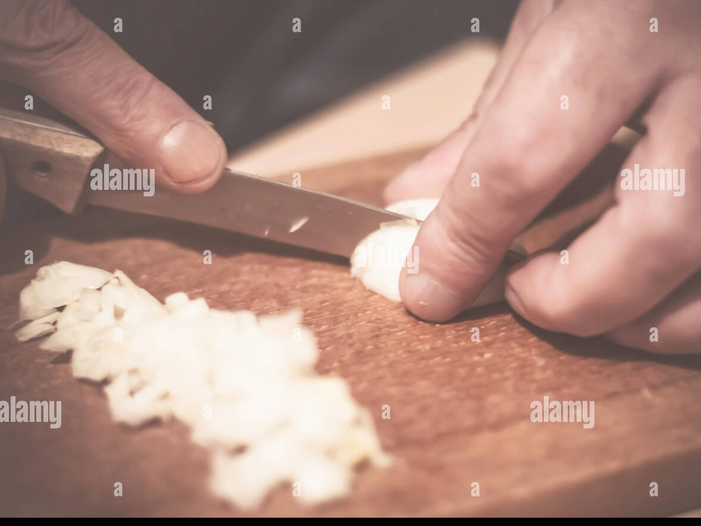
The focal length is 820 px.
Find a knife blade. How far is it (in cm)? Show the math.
Location: (262, 210)
Edge pixels: (92, 192), (407, 220)
Size in pixels = √((407 - 92)² + (220 - 192)²) = 316 px
Physical size ≈ 8.4 cm
Distance = focal length · physical size / size in pixels = 820 · 8.4 / 316 = 21.8 cm
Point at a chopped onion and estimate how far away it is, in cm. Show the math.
Location: (209, 380)
Edge pixels: (26, 287), (385, 463)
Size in pixels = √((385 - 26)² + (463 - 287)²) = 400 px
Physical size ≈ 8.6 cm
Distance = focal length · physical size / size in pixels = 820 · 8.6 / 400 = 17.6 cm
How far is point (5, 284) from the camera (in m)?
0.219
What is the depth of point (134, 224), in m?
0.243
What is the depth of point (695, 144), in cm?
16.9
